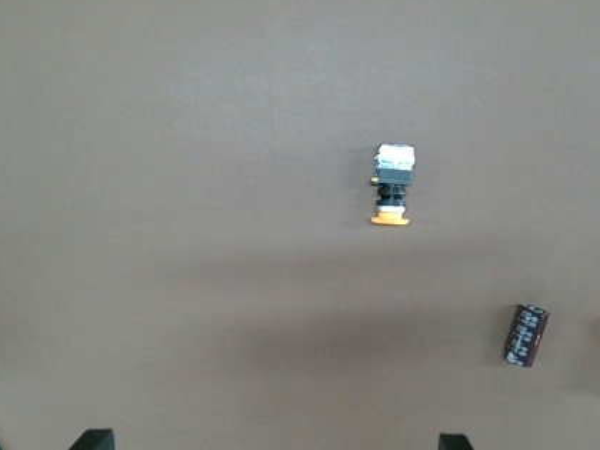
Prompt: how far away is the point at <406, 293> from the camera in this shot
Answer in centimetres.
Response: 58.7 centimetres.

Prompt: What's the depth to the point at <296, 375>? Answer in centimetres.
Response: 60.3 centimetres.

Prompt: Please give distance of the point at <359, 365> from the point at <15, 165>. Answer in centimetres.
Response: 42.1 centimetres.

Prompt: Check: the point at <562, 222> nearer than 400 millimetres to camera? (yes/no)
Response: No.

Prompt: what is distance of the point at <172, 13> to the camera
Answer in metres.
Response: 0.560 metres.

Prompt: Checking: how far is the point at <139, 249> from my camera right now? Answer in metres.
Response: 0.591 metres.

